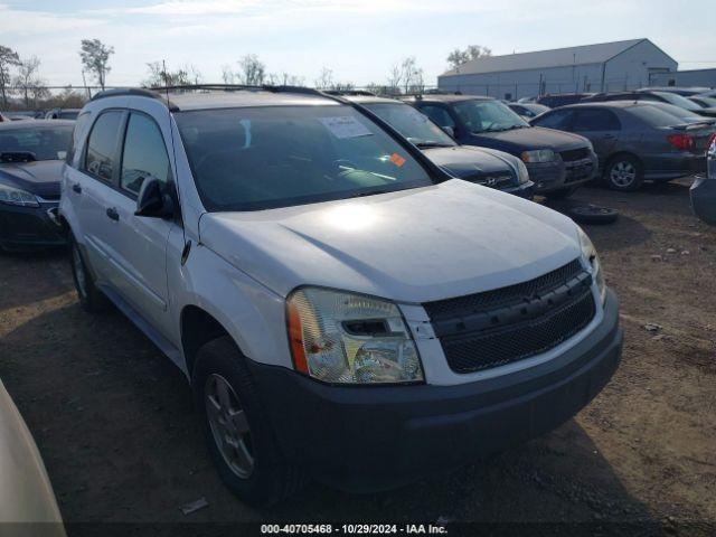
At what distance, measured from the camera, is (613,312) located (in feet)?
9.14

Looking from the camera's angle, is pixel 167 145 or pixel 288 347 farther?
pixel 167 145

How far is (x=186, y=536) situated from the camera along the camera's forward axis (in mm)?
2582

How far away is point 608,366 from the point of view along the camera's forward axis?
2.63 metres

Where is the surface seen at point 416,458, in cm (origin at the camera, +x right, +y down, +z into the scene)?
(21, 68, 210)

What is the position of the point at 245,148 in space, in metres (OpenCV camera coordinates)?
(-0.64, -0.68, 3.32)

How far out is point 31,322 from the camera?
16.7 ft

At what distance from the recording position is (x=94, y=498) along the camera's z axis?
2857 millimetres

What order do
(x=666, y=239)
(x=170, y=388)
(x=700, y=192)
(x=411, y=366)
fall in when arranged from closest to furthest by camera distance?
1. (x=411, y=366)
2. (x=170, y=388)
3. (x=700, y=192)
4. (x=666, y=239)

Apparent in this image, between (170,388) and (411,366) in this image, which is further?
(170,388)

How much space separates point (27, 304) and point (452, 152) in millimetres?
5100

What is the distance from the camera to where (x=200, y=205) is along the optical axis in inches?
113

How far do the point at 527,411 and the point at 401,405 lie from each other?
0.53 metres

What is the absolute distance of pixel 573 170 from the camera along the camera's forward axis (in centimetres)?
891

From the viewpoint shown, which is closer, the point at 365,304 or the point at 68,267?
the point at 365,304

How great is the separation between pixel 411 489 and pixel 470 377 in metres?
0.93

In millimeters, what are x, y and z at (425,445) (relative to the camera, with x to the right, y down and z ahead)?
(240, 630, 2084)

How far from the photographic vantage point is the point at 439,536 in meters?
2.52

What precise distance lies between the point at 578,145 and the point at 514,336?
25.0 feet

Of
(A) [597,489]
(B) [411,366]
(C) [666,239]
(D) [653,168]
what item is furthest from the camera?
(D) [653,168]

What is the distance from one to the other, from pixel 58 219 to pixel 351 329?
167 inches

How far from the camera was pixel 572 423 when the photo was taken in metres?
3.30

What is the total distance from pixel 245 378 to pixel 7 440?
87cm
